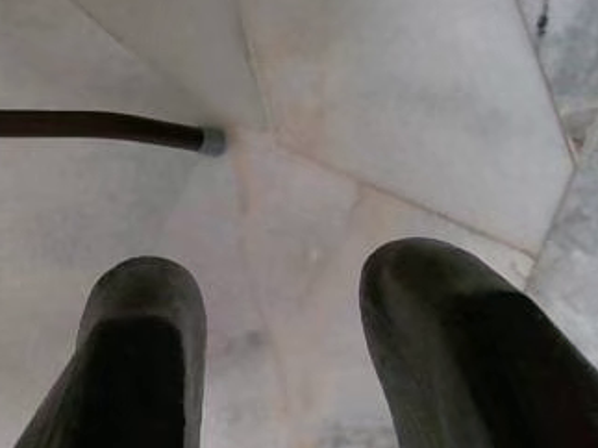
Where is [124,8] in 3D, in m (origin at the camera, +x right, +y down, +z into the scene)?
(-0.168, -0.209, 0.730)

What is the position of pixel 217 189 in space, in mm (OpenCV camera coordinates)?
(-74, -31, 690)

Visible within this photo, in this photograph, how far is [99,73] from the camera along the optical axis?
71.1 cm

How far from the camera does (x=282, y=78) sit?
0.720 meters

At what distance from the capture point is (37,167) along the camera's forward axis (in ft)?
2.236

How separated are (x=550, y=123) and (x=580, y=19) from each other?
106 millimetres

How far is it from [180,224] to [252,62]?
172 mm

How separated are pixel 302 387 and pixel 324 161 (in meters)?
0.208

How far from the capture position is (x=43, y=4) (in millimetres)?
726

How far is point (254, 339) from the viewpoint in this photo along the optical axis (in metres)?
0.659

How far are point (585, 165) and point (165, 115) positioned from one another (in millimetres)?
386

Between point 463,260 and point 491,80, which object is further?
point 491,80

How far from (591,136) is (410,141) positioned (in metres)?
0.163

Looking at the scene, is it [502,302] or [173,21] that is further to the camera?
[173,21]

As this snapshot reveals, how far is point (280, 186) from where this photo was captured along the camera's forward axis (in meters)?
0.695

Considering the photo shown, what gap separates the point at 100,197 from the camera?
26.76 inches

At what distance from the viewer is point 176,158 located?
0.695m

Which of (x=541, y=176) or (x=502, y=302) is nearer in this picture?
(x=502, y=302)

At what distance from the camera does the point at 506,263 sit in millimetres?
691

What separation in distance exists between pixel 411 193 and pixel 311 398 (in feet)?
0.681

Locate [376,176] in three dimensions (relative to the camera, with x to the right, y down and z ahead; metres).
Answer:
(0.071, -0.041, 0.703)
